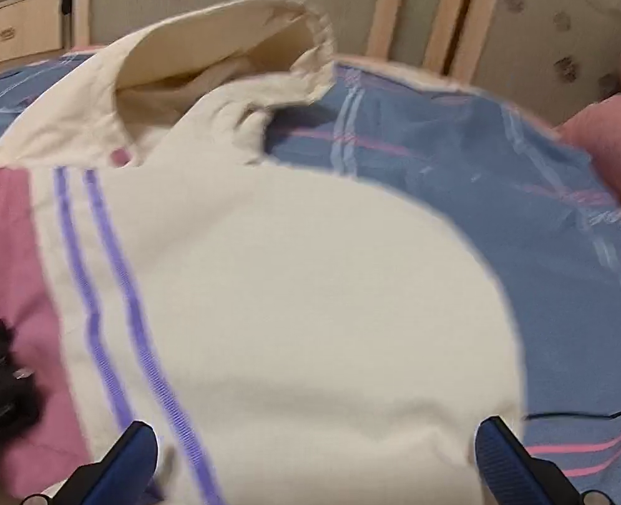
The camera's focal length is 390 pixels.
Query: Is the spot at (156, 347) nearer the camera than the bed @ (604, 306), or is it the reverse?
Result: the spot at (156, 347)
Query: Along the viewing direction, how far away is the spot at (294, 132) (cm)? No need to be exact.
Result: around 42cm
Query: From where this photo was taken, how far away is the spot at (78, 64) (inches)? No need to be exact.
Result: around 24in
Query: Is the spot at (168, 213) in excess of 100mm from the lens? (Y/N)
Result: Y
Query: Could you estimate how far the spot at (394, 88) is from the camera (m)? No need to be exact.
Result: around 0.66m
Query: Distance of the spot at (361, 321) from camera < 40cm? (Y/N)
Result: Y
